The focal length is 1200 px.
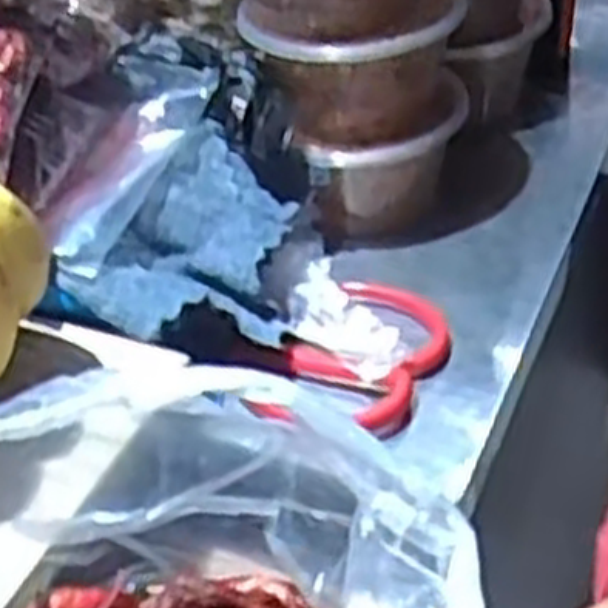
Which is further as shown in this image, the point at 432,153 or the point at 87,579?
the point at 432,153

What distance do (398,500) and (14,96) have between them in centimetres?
24.9

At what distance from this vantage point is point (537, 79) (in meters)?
0.72

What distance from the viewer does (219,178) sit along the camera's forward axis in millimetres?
569

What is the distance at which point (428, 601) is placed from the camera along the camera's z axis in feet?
1.07

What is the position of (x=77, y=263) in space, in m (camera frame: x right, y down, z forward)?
(-0.096, -0.018, 0.507)

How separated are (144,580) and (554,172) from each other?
0.35 metres

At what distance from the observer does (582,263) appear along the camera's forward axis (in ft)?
3.28

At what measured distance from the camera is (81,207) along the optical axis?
517 mm

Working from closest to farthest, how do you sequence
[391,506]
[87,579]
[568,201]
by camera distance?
[391,506], [87,579], [568,201]

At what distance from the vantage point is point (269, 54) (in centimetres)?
57.3

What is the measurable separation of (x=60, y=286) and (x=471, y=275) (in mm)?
203

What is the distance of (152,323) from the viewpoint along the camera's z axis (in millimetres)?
492

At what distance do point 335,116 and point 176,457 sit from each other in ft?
0.88

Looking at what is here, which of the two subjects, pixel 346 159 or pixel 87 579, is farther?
pixel 346 159

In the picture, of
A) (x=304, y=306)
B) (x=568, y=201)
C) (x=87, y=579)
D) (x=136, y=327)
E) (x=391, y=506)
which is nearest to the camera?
(x=391, y=506)

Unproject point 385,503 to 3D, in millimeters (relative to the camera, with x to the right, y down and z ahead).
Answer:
(22, 53, 329)

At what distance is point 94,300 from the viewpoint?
0.50 m

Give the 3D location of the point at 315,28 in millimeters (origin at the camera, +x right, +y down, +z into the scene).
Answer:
(6, -134, 572)

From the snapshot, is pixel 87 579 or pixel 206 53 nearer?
pixel 87 579

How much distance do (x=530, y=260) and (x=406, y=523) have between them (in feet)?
0.95

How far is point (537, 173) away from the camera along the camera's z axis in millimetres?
663

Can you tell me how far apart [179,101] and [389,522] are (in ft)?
1.00
